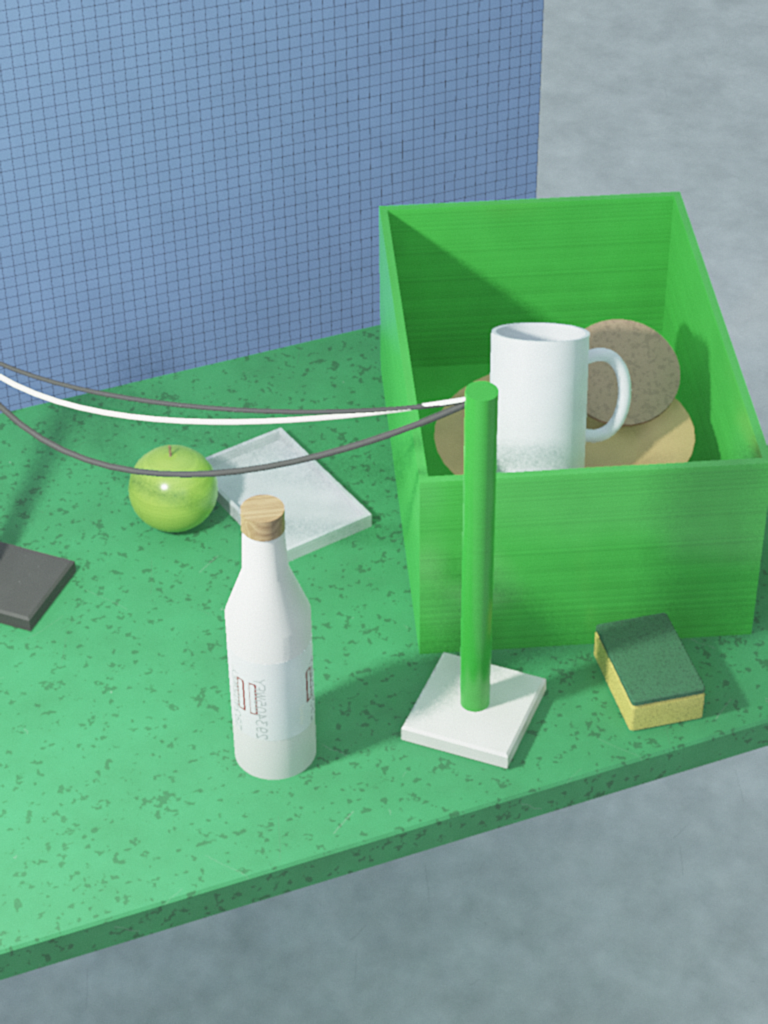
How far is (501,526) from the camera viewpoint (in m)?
1.695

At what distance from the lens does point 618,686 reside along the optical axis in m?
1.712

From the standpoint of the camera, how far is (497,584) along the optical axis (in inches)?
68.13

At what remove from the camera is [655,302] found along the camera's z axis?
6.672 feet

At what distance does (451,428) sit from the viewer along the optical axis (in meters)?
1.845

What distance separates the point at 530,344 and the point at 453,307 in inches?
11.90

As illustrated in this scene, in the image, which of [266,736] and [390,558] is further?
[390,558]

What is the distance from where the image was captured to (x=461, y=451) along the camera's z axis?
1.822 metres

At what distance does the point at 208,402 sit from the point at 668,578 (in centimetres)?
49.1

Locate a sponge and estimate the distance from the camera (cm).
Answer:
[649, 671], 170.7 cm

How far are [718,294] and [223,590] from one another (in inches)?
61.60

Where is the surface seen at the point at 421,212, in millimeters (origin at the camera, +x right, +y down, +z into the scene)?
(32, -256, 1955)

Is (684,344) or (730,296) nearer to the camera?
(684,344)

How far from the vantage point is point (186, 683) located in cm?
174.7

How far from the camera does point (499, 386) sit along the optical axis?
5.746 feet

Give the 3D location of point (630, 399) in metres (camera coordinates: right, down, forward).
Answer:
(0.192, -0.088, 1.786)

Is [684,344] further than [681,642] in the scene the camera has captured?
Yes

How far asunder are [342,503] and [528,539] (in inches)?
9.86

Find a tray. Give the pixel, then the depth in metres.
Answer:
[297,486], 1.927 metres
